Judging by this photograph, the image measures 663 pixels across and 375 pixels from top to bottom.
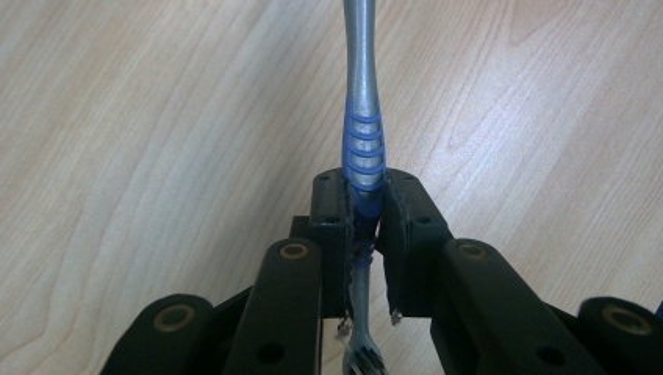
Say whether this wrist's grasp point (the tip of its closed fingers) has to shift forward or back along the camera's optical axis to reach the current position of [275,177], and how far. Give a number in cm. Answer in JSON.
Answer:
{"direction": "forward", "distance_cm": 4.6}

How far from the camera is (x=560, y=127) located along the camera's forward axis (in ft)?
0.527

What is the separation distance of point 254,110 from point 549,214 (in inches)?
5.81

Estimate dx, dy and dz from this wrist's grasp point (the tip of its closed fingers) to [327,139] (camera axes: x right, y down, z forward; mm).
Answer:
(-12, -24, 46)

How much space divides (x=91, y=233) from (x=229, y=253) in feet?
0.210

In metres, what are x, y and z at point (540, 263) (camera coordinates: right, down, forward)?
(0.099, 0.036, 0.159)

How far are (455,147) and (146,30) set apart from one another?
155 millimetres

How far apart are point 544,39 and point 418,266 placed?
0.147 m

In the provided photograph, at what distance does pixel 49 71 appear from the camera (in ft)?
0.513

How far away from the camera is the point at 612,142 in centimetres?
16.1

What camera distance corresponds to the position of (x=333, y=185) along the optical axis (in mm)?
95

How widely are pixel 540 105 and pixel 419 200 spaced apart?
0.115 m

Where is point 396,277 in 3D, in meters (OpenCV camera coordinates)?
(0.015, 0.021, 0.081)

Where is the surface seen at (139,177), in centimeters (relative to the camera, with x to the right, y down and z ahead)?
(-8.9, -0.5, 15.6)

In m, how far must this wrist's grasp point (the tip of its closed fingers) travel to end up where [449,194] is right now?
0.065

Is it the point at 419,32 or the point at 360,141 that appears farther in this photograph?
the point at 419,32

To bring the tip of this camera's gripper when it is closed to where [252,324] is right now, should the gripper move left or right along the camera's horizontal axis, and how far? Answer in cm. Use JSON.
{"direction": "left", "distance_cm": 2.2}

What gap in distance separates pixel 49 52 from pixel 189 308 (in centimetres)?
16.6

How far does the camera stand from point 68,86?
15.6cm

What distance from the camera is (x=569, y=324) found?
0.060 meters

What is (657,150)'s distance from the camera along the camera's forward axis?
161mm

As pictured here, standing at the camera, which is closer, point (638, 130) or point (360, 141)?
point (360, 141)

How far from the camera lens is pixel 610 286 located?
160 millimetres

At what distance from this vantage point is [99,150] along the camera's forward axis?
156 millimetres
